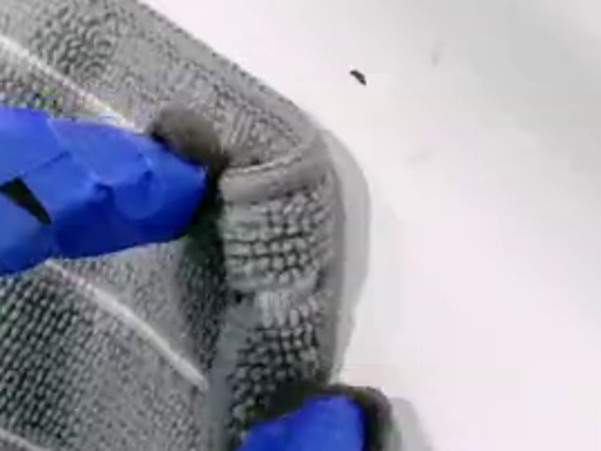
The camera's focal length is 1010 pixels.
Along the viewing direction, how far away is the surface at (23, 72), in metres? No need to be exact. 0.16m
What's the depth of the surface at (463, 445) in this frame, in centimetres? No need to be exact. 14cm
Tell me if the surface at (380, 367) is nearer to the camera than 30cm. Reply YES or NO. YES
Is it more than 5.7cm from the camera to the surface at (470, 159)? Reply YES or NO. YES
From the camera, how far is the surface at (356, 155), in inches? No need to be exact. 6in
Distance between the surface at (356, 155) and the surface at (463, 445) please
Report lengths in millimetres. 44mm
